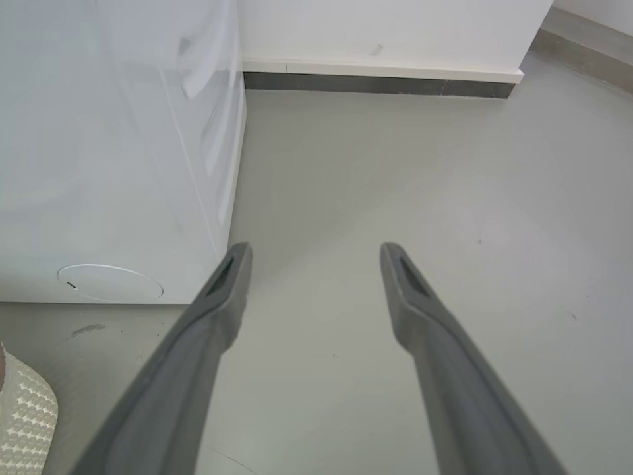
Q1. The surface at (x=185, y=198) vs the surface at (x=376, y=167): is the first one nearer the camera?
A1. Yes

Q2. What depth does the camera see the surface at (x=130, y=155) at in centimeters? Digits only.
A2. 22.8

Q3. What depth does the camera see the surface at (x=105, y=241) at in centimeters? Digits only.
A3. 31.5

